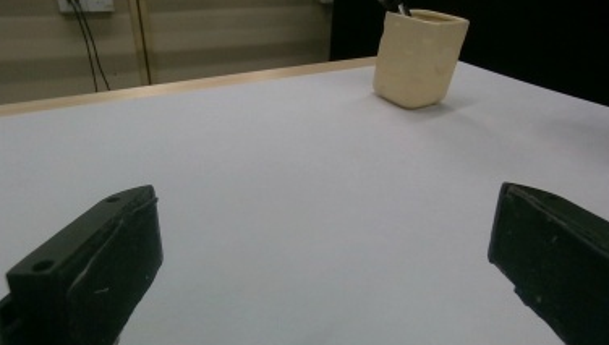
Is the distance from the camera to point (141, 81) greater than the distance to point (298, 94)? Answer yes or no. yes
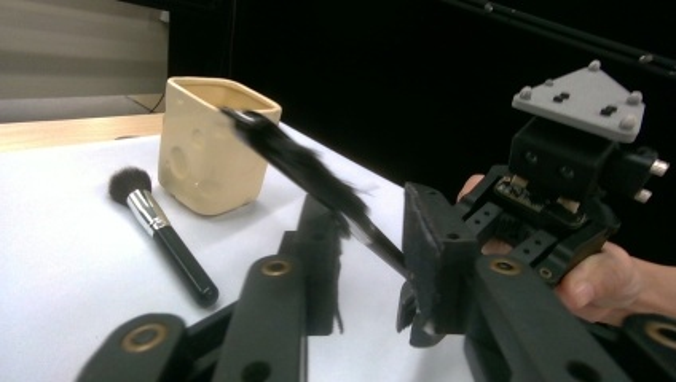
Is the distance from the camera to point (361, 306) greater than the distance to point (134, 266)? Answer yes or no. yes
